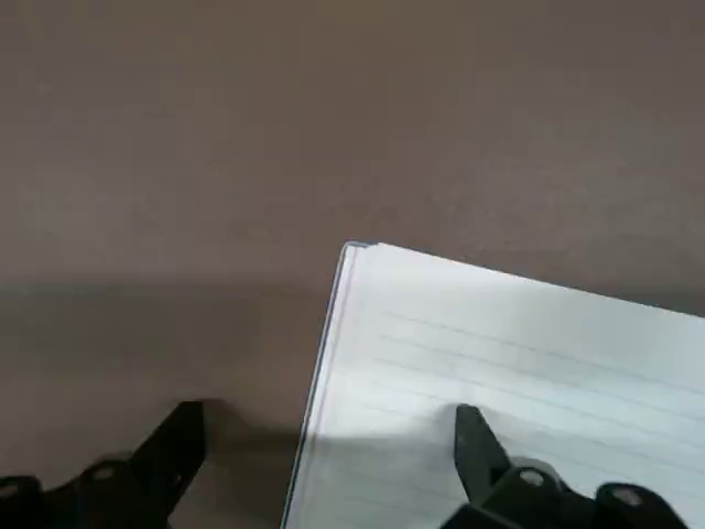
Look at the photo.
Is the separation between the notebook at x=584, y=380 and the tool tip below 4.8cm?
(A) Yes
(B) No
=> (B)
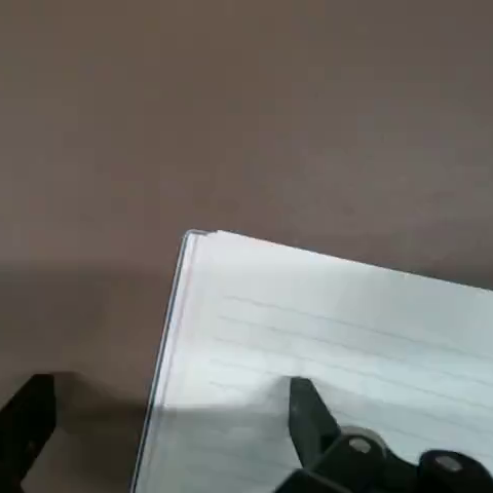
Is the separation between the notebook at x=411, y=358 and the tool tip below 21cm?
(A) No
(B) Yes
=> (B)
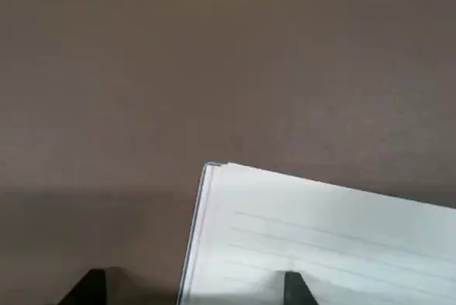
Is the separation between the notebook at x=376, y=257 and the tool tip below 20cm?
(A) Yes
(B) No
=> (A)
